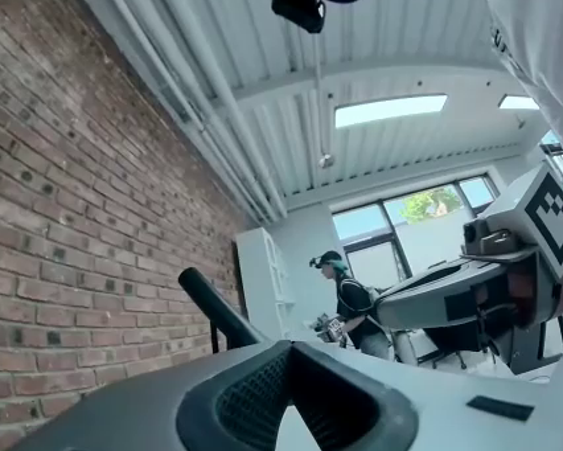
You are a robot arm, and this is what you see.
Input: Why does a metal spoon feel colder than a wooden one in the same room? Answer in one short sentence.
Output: Metal conducts heat away from your hand faster than wood does.
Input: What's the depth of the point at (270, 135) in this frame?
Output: 2.1 m
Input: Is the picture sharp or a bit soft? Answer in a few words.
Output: A bit soft and blurry
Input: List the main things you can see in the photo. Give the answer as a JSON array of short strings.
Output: ["brick wall", "person", "white shelving unit", "windows", "ceiling lights", "ceiling pipes", "black and white patterned marker", "gripper"]
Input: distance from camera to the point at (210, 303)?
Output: 0.3 m
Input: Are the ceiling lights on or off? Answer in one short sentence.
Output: The ceiling lights are on.
